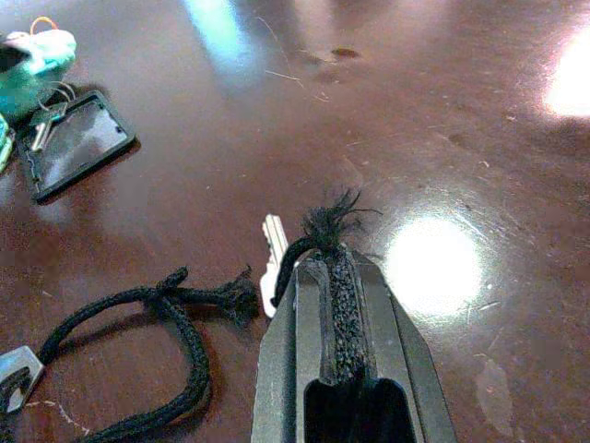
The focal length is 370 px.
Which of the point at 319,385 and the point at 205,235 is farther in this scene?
the point at 205,235

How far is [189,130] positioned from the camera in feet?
0.734

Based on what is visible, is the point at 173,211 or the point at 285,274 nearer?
the point at 285,274

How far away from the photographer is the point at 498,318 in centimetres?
11.1

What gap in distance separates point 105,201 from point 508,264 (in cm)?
19.0

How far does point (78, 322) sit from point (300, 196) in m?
0.101

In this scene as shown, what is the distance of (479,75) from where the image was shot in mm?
187

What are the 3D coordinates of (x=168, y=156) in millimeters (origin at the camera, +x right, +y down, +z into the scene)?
(-72, -34, 212)

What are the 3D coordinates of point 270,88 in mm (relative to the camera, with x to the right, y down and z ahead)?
(-15, -79, 230)

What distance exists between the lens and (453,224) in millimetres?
136

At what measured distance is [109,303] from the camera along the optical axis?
0.144 metres

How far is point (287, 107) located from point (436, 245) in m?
0.121

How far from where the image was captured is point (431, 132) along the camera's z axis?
0.558ft

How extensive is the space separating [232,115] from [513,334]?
0.179 meters

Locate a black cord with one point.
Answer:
(318, 226)

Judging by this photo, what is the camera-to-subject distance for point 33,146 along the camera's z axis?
245 millimetres

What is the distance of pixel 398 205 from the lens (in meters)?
0.148
